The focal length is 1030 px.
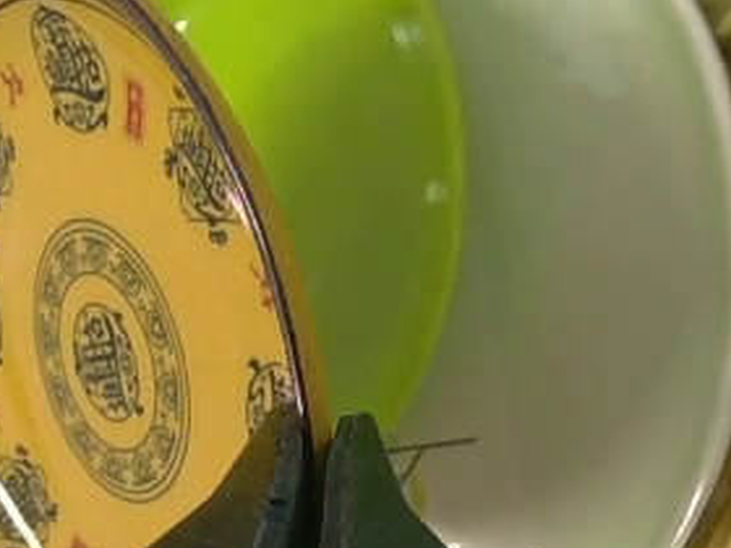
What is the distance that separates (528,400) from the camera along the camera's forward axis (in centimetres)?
21.4

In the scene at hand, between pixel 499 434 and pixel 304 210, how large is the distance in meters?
0.068

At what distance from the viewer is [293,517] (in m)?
0.102

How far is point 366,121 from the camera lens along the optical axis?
0.736 feet

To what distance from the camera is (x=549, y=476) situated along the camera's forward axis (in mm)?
211

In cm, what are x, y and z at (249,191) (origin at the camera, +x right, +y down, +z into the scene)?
(-1.5, -1.1, 13.6)

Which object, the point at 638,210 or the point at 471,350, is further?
the point at 471,350

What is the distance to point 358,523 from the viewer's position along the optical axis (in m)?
0.098

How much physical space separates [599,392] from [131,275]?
0.092m

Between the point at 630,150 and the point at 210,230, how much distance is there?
83mm

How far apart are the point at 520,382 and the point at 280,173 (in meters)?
0.075

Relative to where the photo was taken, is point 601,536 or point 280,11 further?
point 280,11

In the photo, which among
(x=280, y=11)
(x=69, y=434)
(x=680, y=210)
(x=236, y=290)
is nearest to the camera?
(x=236, y=290)

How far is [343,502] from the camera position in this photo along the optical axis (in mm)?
104

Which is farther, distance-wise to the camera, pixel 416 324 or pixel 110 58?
pixel 416 324

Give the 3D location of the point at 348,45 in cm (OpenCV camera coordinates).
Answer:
(-0.4, -5.0, 22.6)

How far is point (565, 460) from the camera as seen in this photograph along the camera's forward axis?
20.8 cm

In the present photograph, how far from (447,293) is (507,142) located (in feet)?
0.110

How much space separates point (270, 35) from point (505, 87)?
0.063m

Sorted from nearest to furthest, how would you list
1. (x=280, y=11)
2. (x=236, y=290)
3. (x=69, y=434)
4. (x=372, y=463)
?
(x=372, y=463), (x=236, y=290), (x=69, y=434), (x=280, y=11)

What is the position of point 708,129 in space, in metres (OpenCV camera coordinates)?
(0.061, -0.026, 0.183)

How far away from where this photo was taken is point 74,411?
8.24 inches

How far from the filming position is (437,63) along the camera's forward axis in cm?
20.8
